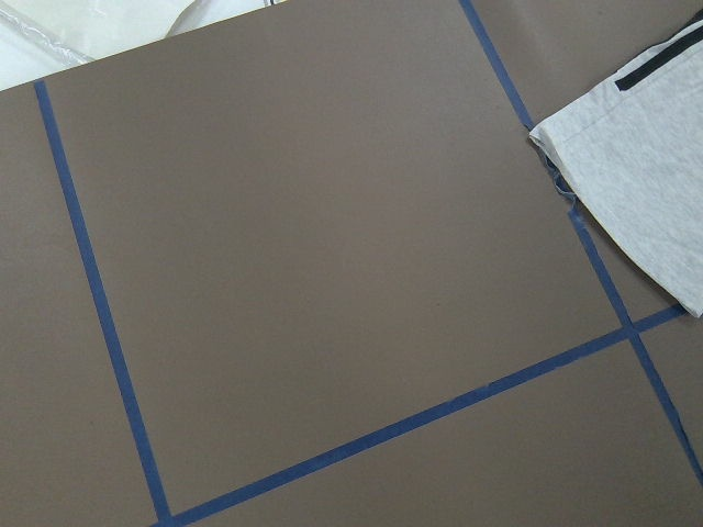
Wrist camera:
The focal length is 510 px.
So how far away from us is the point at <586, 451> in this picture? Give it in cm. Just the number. 40.7
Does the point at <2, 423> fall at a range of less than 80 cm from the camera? Yep
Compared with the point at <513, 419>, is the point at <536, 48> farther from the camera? Yep
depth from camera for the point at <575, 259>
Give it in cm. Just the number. 44.2
